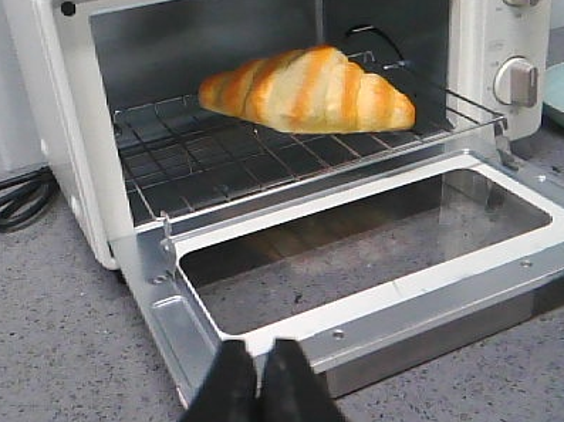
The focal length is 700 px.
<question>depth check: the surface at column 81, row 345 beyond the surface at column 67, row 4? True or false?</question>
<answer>true</answer>
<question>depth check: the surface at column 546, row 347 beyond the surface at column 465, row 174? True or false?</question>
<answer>false</answer>
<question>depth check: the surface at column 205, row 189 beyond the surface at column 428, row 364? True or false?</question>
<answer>true</answer>
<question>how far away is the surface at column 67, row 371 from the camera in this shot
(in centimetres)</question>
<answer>39.8 cm</answer>
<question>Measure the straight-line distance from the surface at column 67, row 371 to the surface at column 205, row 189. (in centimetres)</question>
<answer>17.0 cm</answer>
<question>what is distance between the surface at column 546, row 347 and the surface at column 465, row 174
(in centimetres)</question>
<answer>15.3 cm</answer>
